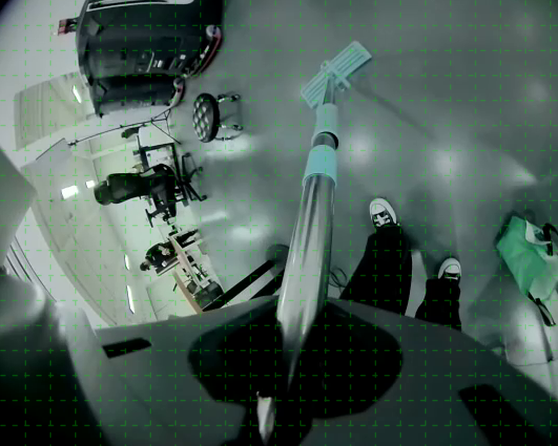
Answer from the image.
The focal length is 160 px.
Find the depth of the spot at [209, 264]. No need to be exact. It's about 3551mm away.
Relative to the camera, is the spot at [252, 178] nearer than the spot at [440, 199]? no
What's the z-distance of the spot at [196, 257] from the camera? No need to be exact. Looks like 3672mm.
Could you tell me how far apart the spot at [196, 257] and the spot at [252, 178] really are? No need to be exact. approx 3336mm
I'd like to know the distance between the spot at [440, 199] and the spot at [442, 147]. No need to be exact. roughly 202mm
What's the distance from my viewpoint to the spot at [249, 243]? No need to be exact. I'd say 1596mm.
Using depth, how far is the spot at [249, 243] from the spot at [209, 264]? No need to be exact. Straight line: 2482mm.
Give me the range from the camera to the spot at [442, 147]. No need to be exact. About 356mm.
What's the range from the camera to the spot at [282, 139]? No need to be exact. 821mm or so.
